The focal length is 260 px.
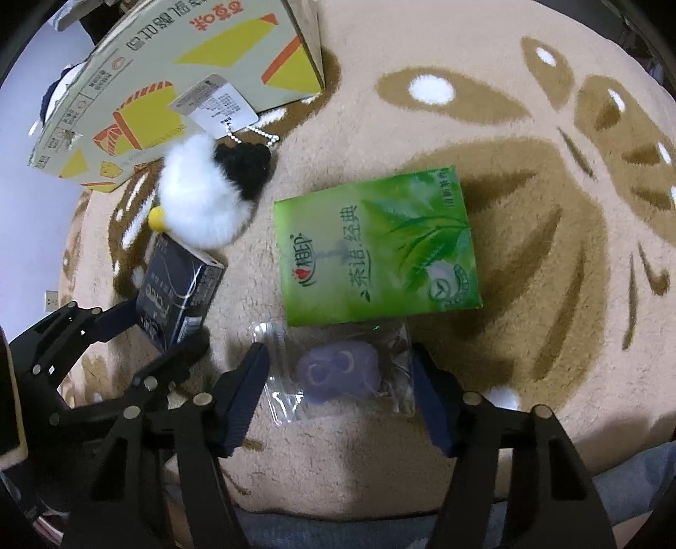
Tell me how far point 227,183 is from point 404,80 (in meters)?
0.107

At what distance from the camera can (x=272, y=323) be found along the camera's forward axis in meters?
0.112

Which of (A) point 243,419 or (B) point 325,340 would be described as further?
(B) point 325,340

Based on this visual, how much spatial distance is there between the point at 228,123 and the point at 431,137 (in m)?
0.113

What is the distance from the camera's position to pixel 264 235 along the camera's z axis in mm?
117

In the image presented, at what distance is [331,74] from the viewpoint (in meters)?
0.117

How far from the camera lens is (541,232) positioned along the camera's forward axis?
0.279ft

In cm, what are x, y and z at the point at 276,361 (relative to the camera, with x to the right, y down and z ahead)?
(-2.7, 3.6, 11.0)

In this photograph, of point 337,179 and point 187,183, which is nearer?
point 187,183

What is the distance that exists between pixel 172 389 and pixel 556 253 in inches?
7.10

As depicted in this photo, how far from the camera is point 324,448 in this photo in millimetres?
103

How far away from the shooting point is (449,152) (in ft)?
0.323

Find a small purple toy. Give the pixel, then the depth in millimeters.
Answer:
[338, 372], 97 millimeters

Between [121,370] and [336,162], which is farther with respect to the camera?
[121,370]

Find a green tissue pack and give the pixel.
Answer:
[375, 249]

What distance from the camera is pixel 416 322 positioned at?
0.097m

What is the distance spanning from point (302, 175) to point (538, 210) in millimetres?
110

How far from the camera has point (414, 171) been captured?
102 mm

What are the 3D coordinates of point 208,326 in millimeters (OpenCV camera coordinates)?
(-67, 24, 123)
